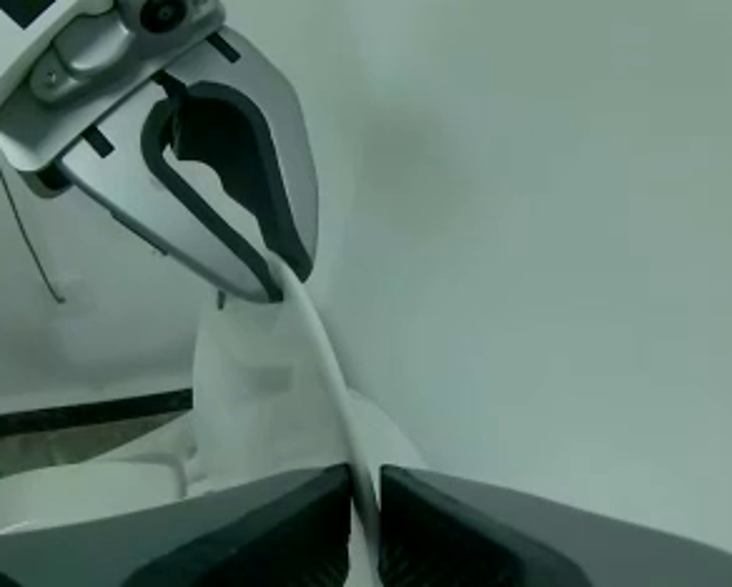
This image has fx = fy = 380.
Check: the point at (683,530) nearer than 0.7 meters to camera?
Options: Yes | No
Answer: Yes
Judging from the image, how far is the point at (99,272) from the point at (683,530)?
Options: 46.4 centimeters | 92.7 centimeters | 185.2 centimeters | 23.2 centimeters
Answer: 92.7 centimeters
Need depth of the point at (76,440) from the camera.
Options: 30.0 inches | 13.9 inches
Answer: 30.0 inches
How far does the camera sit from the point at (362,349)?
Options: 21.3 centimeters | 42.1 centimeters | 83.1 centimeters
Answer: 83.1 centimeters
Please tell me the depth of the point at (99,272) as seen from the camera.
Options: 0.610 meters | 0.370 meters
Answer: 0.610 meters
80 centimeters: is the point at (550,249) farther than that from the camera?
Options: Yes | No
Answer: No
